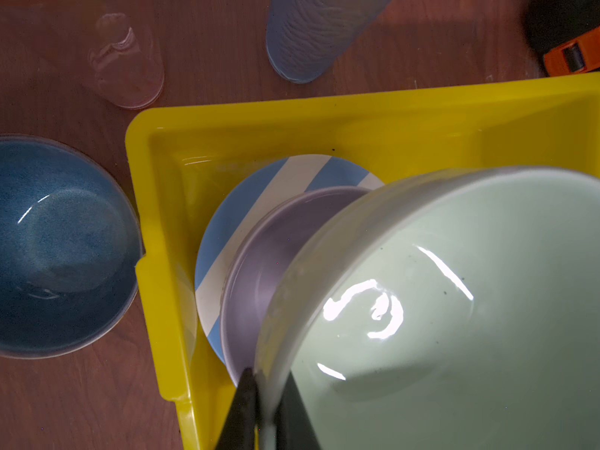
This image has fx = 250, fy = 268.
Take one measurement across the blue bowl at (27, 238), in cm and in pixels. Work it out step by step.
Actual size ~ 14.2 cm
Opposite edges: (28, 136), (28, 357)
Size in pixels = 357 - 136 = 221 px
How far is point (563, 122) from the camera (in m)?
0.221
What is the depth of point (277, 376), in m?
0.070
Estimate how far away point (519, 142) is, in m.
0.257
